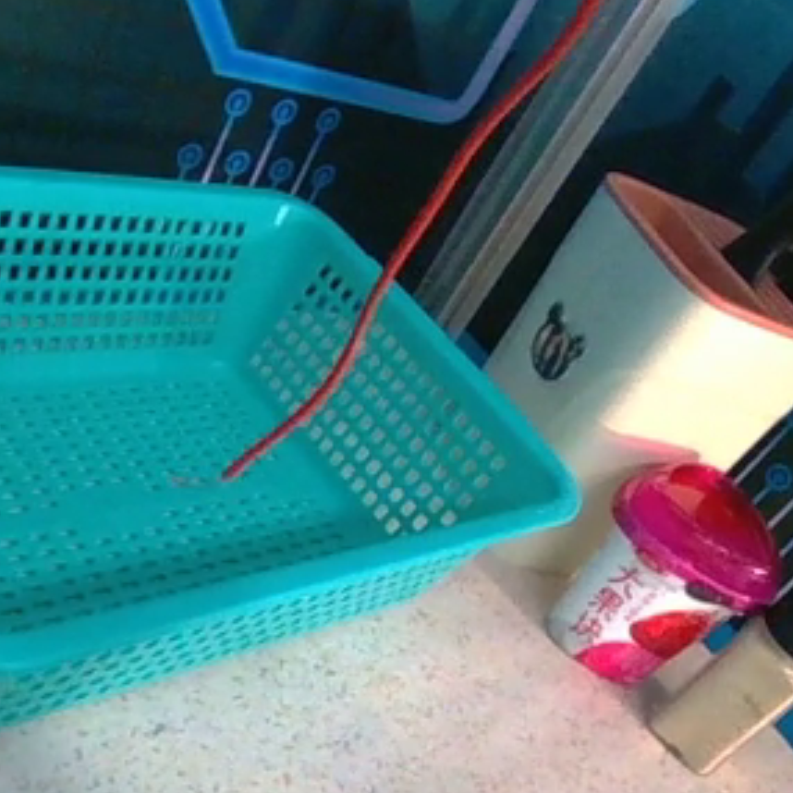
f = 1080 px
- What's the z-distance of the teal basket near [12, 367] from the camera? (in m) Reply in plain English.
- The distance between the lens and the teal basket near [12, 367] is 0.556 meters.
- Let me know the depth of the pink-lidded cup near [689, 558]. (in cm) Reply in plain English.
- The estimated depth of the pink-lidded cup near [689, 558] from the camera is 54.3 centimeters.
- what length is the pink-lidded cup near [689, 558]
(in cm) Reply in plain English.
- The longest measurement of the pink-lidded cup near [689, 558] is around 13.1 centimeters.
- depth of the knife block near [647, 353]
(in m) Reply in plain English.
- Along the camera's viewing axis, the knife block near [647, 353] is 0.556 meters out.
